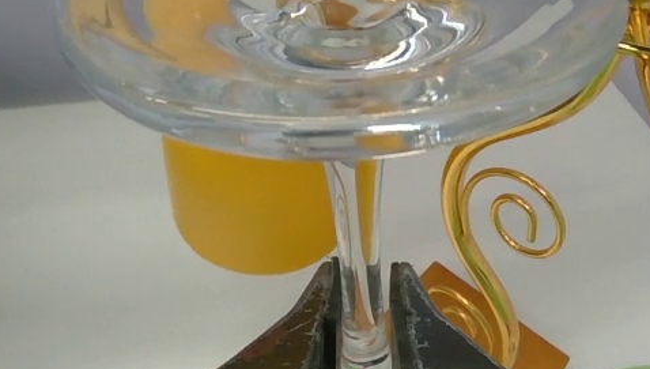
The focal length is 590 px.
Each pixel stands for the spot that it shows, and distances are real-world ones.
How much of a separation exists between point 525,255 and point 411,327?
0.406m

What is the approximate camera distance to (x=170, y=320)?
0.425 m

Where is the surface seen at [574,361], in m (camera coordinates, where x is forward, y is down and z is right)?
(0.413, 0.130, 0.184)

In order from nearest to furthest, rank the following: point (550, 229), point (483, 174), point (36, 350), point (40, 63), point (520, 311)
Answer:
point (36, 350) < point (520, 311) < point (550, 229) < point (483, 174) < point (40, 63)

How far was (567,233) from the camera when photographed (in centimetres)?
49.2

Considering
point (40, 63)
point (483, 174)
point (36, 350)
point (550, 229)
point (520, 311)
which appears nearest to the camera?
point (36, 350)

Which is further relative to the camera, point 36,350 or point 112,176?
point 112,176

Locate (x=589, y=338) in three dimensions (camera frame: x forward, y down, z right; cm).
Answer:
(42.6, 11.7, 20.1)

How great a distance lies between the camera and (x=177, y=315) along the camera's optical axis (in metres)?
0.428

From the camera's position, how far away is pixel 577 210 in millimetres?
510

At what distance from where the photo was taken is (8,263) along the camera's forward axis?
452mm

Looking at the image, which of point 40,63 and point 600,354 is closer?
point 600,354

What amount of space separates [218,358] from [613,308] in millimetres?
304

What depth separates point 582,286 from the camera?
17.98 inches

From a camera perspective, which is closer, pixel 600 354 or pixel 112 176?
pixel 600 354

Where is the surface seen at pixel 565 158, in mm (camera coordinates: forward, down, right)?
(552, -25, 234)

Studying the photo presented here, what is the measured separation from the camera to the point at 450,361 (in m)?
0.084

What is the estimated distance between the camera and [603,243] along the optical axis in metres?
0.487

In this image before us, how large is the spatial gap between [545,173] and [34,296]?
43.5 cm

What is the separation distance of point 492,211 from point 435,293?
4.45 inches

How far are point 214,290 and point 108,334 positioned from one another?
0.248 ft

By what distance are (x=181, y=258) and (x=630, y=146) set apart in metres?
0.442

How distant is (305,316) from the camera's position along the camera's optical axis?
10.8 centimetres
